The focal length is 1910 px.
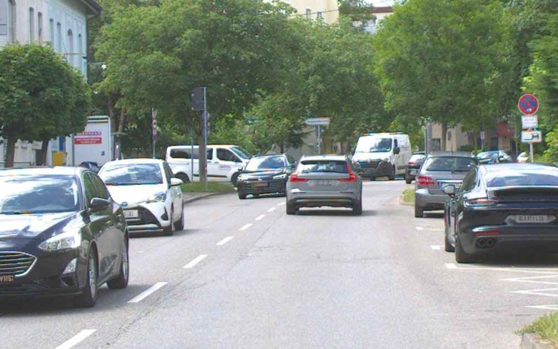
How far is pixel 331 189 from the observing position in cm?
4581

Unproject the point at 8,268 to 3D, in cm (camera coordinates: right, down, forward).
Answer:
(-264, 91, 1867)

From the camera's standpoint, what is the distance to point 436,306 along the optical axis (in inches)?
736

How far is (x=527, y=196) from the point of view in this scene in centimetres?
2609

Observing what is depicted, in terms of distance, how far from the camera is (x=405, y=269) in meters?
24.6

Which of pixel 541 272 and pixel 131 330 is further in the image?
pixel 541 272

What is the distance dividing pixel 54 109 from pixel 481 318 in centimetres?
2826

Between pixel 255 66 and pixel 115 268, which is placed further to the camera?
pixel 255 66

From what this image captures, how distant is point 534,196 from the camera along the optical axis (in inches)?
1027

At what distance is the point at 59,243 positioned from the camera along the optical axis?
61.4 feet

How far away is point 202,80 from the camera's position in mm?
78359

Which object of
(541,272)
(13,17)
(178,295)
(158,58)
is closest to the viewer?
(178,295)

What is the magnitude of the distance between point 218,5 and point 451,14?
945 inches

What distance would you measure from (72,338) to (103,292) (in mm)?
3894

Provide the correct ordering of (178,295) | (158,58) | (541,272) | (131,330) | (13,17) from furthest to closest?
(158,58) > (13,17) > (541,272) > (178,295) > (131,330)

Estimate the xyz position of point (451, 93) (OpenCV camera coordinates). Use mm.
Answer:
(5116, -2382, 56744)

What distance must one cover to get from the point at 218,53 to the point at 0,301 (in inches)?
2353

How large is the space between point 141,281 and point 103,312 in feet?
13.6

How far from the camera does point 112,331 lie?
15.7m

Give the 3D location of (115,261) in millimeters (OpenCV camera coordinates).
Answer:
(-1688, 894, 19734)

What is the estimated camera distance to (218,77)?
259ft

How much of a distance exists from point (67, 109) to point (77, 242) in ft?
87.4

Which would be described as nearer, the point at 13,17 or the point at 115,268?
the point at 115,268
